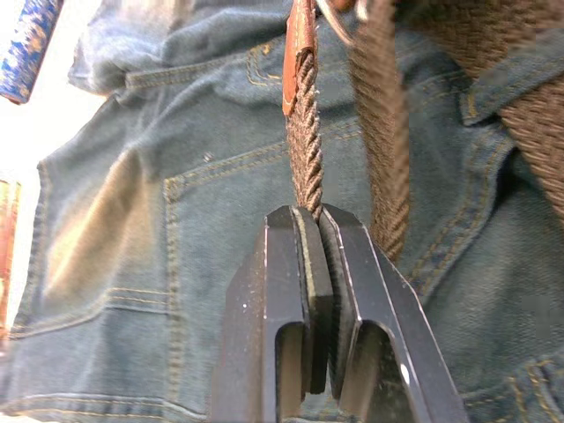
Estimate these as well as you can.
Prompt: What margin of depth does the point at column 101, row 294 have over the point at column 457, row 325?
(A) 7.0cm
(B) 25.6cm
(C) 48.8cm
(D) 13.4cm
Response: D

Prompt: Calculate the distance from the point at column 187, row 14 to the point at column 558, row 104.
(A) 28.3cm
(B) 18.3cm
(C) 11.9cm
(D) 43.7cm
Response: A

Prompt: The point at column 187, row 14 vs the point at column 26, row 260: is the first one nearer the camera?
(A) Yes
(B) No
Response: A

